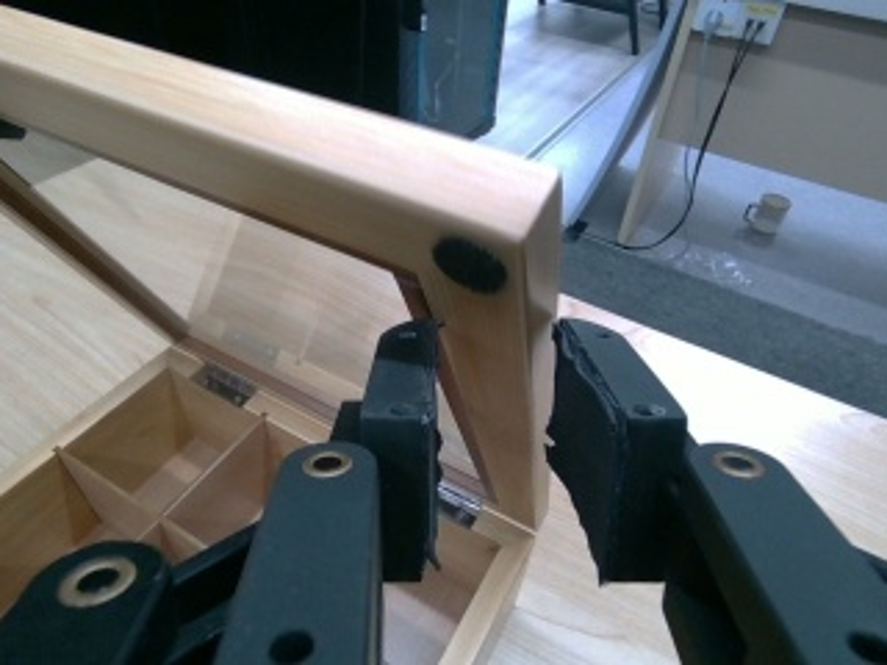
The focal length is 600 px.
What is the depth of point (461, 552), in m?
0.288
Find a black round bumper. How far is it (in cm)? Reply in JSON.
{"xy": [467, 261], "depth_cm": 8.9}
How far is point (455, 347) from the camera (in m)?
0.122
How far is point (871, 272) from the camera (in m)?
1.740
